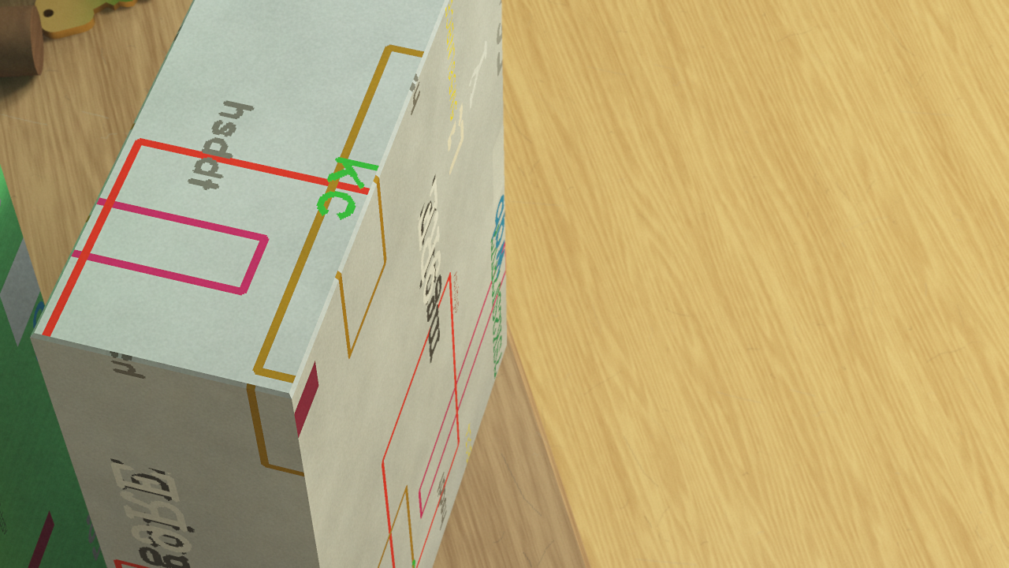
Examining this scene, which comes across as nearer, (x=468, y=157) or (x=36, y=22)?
(x=468, y=157)

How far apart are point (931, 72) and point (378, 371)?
1.108 m

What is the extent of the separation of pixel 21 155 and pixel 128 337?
0.318 meters

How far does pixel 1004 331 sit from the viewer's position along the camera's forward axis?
1.447 m

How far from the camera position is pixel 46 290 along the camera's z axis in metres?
0.733

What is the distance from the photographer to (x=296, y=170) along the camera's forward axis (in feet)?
1.611

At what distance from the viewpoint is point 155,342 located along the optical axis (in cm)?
46.5

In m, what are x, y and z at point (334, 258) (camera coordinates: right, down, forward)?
(-0.037, -0.006, 0.477)

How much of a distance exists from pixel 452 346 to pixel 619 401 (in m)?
0.803

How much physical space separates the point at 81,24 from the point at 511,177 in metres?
0.746

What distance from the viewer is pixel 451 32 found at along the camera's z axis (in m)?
0.531

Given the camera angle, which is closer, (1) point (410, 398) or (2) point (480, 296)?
(1) point (410, 398)

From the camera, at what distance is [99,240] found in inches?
18.92

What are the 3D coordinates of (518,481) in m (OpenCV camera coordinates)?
(0.004, 0.062, 0.690)

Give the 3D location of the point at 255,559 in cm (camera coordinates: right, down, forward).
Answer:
(-5.9, 6.6, 52.5)

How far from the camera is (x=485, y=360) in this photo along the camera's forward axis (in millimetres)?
683

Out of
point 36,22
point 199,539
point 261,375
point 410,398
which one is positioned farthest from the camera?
point 36,22

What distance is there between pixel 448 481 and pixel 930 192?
0.910 m

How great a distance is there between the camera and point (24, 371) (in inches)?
21.73

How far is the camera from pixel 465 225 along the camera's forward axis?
1.978 ft

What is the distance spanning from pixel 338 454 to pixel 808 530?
0.889m

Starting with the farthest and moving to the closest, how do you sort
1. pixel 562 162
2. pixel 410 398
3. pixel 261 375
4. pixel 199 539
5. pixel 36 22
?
pixel 562 162
pixel 36 22
pixel 410 398
pixel 199 539
pixel 261 375
